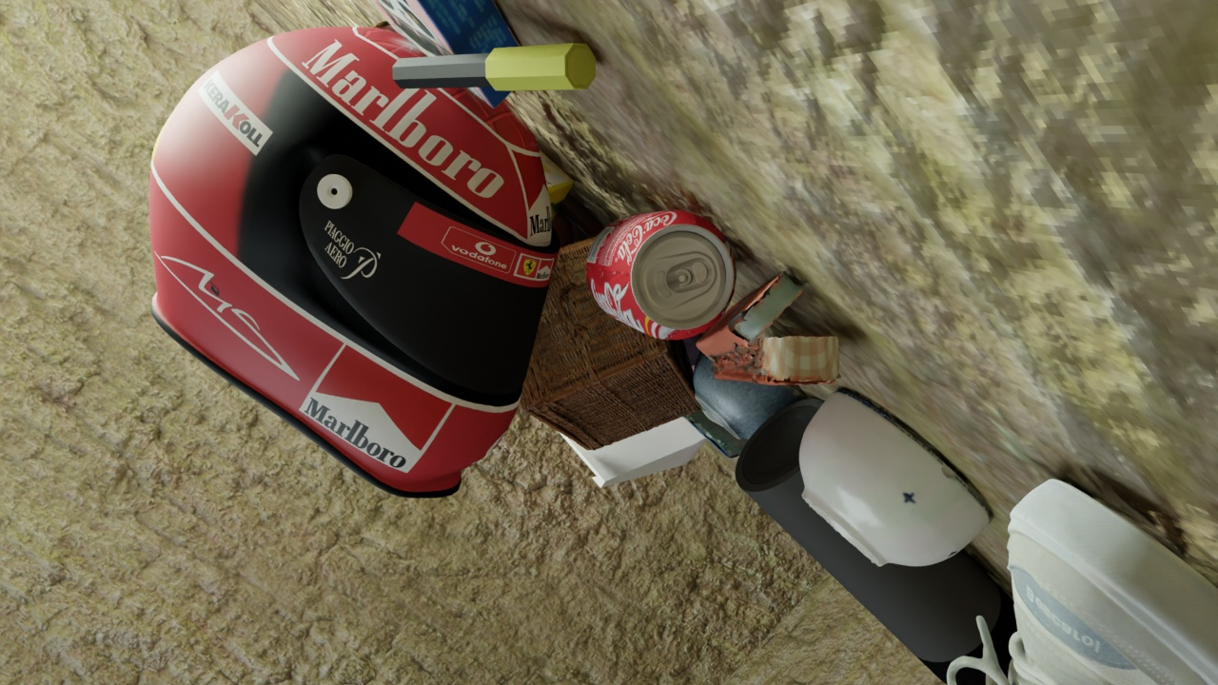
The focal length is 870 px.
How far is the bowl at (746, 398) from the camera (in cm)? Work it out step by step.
Edge pixels: (694, 362), (797, 401)
Real span ≈ 8.5 cm
Span in the image = √((797 - 694)² + (401 - 362)²) = 110 px
Depth = focal length × real span / span in the image = 870 × 8.5 / 110 = 67.2 cm
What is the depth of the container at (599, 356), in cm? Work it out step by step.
Edge pixels: (562, 246), (693, 413)
Real span ≈ 17.0 cm
Span in the image = √((693 - 562)² + (413 - 246)²) = 212 px
Depth = focal length × real span / span in the image = 870 × 17.0 / 212 = 69.8 cm
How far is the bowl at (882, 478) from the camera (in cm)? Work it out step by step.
Edge pixels: (809, 421), (958, 552)
Real span ≈ 11.6 cm
Span in the image = √((958 - 809)² + (552 - 421)²) = 198 px
Depth = focal length × real span / span in the image = 870 × 11.6 / 198 = 51.0 cm
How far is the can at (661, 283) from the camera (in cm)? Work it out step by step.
Edge pixels: (586, 274), (735, 274)
Real span ≈ 7.9 cm
Span in the image = 735 - 586 = 149 px
Depth = focal length × real span / span in the image = 870 × 7.9 / 149 = 46.1 cm
